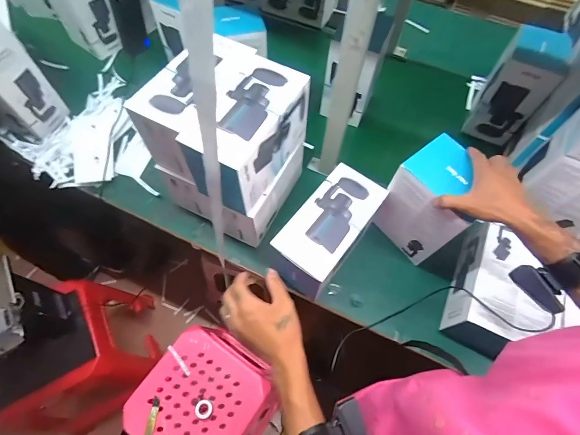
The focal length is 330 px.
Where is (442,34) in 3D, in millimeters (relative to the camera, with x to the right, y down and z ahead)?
(502, -603, 1070)

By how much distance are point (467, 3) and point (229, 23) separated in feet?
2.561

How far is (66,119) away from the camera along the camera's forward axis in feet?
2.794

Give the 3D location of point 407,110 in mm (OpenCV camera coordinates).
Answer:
(331, -302, 916)

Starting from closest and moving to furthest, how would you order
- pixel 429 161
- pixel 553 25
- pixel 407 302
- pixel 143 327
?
pixel 429 161 → pixel 407 302 → pixel 553 25 → pixel 143 327

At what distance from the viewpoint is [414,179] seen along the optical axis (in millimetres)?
556

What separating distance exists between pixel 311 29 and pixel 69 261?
1.154m

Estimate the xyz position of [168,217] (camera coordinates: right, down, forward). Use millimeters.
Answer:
(-280, -1, 750)

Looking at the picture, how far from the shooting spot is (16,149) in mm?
819

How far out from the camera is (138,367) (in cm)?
96.5

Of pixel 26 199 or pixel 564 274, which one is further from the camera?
pixel 26 199

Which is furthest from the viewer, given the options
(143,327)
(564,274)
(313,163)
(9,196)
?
(143,327)

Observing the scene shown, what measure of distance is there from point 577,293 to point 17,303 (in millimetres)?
919

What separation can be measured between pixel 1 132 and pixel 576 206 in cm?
131.9

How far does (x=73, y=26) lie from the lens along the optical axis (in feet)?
3.101

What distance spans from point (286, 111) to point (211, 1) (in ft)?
0.956

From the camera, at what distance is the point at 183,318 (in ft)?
4.487

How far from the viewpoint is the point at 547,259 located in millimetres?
439

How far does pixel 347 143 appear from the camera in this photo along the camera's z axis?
92.8 cm

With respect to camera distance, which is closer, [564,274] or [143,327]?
[564,274]

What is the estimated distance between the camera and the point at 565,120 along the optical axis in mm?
595

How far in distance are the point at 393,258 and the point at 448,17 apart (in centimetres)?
83.3

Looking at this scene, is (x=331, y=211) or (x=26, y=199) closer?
(x=331, y=211)
